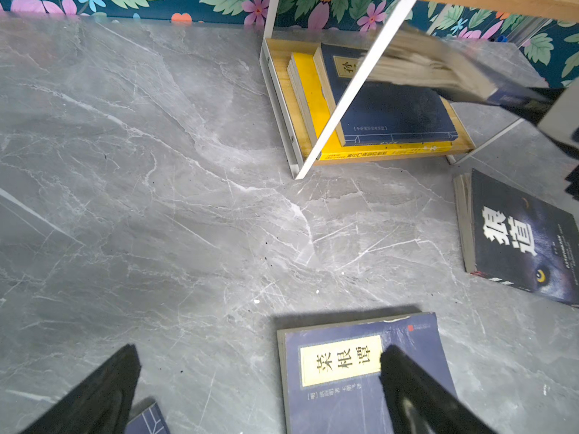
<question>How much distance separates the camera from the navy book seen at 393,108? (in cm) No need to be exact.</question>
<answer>34cm</answer>
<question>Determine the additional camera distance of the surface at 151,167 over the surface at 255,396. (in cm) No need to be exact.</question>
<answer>4cm</answer>
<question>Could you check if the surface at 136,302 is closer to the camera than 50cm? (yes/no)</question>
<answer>Yes</answer>
